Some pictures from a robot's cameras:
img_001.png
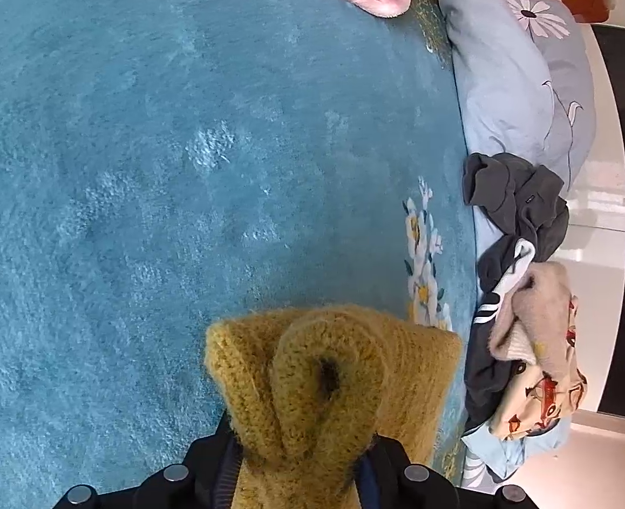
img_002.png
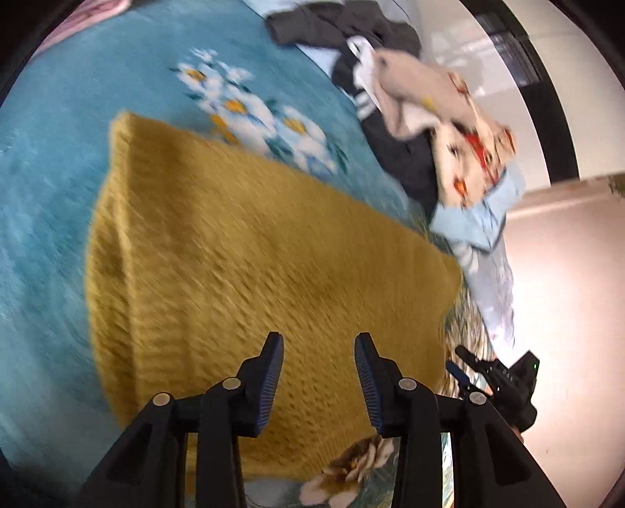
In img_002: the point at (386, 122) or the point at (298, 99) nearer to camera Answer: The point at (298, 99) is in front.
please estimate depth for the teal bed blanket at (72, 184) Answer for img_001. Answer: 9.0 centimeters from the camera.
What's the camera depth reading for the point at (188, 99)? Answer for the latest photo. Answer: Somewhere near 17.2 centimeters.
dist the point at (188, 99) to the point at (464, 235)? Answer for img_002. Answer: About 46.9 centimeters.
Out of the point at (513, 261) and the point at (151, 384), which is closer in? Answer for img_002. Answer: the point at (151, 384)
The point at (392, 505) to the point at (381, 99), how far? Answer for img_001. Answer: The distance is about 27.6 centimeters.
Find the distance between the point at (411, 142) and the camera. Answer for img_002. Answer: That's 32.2 centimeters.
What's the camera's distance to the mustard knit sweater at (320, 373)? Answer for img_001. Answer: Somewhere near 10.0 centimeters.
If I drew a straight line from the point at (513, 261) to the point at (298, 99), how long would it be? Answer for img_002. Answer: It comes to 295.2 centimeters.
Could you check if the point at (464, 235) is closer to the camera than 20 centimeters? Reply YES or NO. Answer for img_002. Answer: NO
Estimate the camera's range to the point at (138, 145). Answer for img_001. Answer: 11.0 centimeters from the camera.
